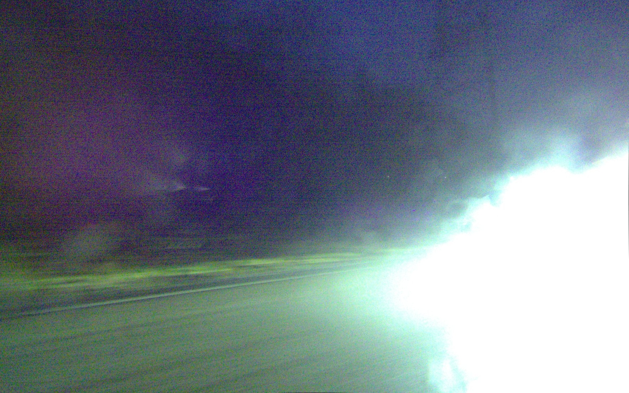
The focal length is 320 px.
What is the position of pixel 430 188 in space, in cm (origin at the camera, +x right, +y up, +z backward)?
(636, 55, -1797)

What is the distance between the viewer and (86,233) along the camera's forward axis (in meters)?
7.93

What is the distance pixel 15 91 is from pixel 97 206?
127 inches

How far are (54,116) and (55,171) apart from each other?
158 cm

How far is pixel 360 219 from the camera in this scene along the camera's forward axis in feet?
44.4

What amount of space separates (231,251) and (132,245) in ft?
8.18

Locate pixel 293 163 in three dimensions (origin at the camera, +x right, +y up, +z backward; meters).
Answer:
(-1.07, 1.56, -14.84)

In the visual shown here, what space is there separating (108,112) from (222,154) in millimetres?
3621

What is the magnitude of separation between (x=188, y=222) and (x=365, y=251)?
17.4 ft

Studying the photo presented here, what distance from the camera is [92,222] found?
27.4 feet

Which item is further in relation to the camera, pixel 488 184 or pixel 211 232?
pixel 488 184

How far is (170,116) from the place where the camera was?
9.84 meters

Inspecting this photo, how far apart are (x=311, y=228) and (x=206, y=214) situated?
12.0 feet

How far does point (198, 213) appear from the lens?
33.8 feet

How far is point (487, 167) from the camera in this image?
2291 cm

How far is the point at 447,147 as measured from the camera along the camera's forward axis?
63.6ft

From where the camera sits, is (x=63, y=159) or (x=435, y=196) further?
(x=435, y=196)

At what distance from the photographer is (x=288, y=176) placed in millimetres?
12522

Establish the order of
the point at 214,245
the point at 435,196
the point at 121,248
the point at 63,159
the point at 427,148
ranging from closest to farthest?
the point at 121,248 < the point at 214,245 < the point at 63,159 < the point at 427,148 < the point at 435,196

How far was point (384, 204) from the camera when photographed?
51.2ft

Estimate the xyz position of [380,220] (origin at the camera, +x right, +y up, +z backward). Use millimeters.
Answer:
(2689, -880, -13715)

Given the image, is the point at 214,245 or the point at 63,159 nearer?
the point at 214,245

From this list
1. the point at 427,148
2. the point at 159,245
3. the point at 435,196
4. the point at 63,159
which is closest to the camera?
the point at 159,245
